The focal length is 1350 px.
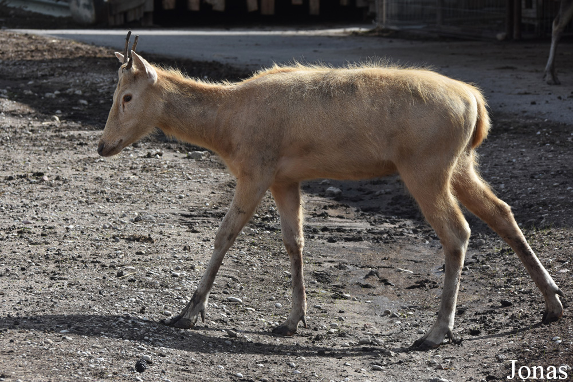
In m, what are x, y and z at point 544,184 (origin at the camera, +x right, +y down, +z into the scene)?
(3.02, -0.07, 15.80)

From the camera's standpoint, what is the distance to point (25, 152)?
62.5 ft

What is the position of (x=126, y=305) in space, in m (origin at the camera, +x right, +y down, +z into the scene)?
(-1.26, 0.91, 10.66)

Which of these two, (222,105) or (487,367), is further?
(222,105)

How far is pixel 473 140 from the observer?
1080cm

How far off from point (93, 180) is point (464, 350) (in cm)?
805

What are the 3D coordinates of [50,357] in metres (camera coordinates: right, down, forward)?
(-1.52, 1.08, 8.70)

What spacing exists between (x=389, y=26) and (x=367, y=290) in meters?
28.9

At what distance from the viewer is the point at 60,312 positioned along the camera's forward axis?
400 inches

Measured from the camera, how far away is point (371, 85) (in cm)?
1039

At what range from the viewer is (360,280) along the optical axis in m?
13.0

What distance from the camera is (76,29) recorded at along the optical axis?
39000 millimetres

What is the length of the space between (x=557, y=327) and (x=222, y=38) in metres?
27.4

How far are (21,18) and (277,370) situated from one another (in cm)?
3477

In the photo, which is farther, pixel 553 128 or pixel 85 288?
pixel 553 128

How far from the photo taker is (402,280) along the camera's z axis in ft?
42.5

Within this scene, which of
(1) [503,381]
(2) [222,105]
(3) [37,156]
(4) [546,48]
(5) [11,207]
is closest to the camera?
(1) [503,381]

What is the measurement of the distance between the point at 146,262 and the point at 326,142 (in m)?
2.79

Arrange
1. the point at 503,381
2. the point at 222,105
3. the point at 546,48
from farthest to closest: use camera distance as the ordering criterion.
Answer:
the point at 546,48, the point at 222,105, the point at 503,381

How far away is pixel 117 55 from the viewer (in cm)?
1131

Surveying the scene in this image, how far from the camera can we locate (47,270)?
11.7 meters

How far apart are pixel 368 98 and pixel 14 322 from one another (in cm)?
312

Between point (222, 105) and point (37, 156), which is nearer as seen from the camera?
point (222, 105)
